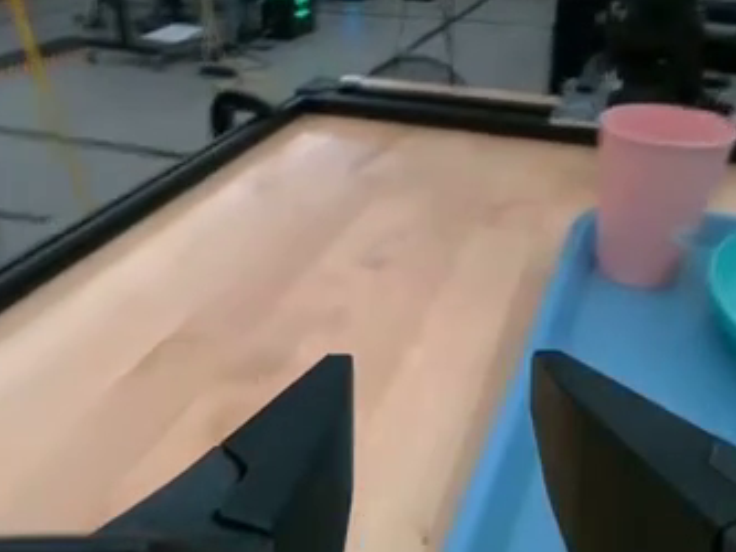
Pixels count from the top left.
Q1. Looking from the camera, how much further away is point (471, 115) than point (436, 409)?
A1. About 0.421m.

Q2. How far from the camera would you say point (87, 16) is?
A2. About 4.674m.

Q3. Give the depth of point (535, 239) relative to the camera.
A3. About 0.567m.

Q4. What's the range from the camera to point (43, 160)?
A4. About 3.127m.

